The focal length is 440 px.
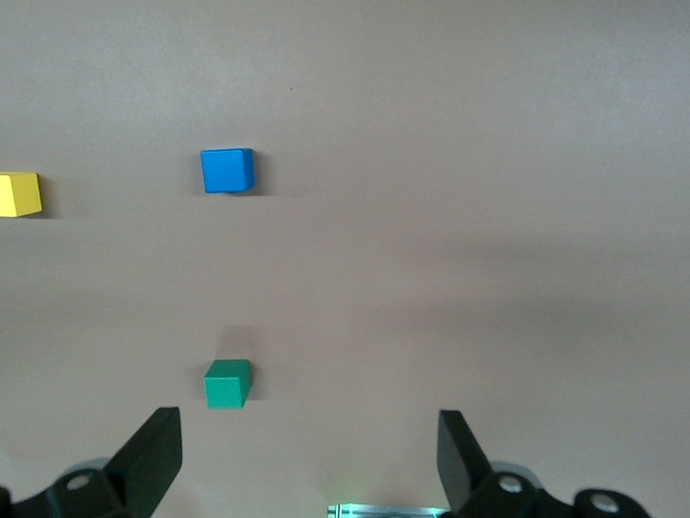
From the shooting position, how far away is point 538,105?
530mm

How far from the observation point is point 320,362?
626mm

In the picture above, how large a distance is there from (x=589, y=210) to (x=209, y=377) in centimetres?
54.5

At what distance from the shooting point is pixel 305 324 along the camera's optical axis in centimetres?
61.1

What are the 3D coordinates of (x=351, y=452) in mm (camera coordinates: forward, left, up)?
(667, -9, -297)

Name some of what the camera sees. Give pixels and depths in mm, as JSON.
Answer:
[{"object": "yellow block", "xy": [9, 193], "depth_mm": 516}, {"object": "blue block", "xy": [227, 170], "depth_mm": 506}]

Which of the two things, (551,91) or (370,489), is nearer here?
(551,91)

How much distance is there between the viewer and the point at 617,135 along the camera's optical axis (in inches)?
21.15

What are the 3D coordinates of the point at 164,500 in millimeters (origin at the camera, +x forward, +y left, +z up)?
(696, 291, -390)

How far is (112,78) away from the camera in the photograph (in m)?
0.528

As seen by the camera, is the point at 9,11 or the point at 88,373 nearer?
the point at 9,11

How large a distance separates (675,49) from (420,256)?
38.2 cm

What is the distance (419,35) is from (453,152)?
14.1 cm

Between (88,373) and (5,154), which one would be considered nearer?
(5,154)

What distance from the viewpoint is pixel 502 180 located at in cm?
55.4

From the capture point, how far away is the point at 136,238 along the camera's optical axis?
22.87 inches

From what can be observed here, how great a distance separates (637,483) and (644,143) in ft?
1.695

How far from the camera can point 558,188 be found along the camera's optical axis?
55.6 cm
